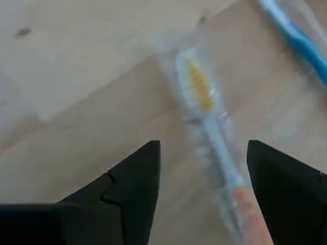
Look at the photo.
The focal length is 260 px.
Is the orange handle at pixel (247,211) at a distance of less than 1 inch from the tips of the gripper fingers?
no
